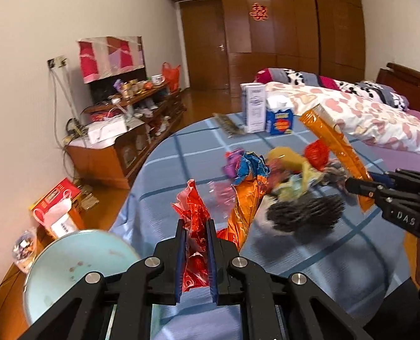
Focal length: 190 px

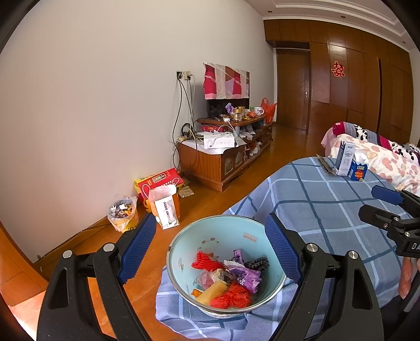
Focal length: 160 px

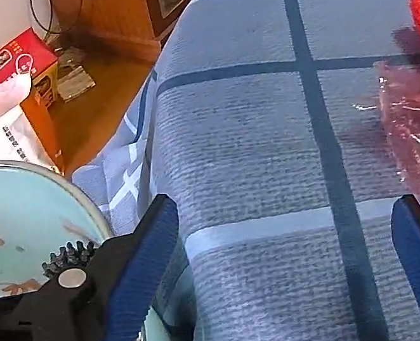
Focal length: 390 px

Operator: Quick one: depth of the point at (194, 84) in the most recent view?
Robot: about 22.8 centimeters
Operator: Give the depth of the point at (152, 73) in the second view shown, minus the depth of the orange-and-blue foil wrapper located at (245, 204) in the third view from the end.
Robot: 93.3 centimeters
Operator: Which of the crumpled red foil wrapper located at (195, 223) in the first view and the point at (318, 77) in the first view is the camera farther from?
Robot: the point at (318, 77) in the first view
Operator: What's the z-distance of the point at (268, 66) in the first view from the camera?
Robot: about 293.3 centimeters
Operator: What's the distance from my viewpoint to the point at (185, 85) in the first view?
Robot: about 388.0 centimeters
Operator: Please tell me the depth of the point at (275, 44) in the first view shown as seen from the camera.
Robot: about 266.9 centimeters
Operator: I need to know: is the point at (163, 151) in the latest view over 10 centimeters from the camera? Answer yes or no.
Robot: yes
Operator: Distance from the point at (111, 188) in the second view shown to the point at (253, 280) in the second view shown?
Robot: about 118.5 centimeters
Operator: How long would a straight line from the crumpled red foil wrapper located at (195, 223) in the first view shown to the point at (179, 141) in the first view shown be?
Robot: about 37.9 centimeters
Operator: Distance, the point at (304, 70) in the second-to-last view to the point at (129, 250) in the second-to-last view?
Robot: about 429.1 centimeters
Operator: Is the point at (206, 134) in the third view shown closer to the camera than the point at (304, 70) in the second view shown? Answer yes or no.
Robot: yes
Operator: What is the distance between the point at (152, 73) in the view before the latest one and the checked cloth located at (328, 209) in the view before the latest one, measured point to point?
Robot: about 141.3 centimeters
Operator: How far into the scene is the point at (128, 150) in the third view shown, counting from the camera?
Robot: about 49.9 centimeters
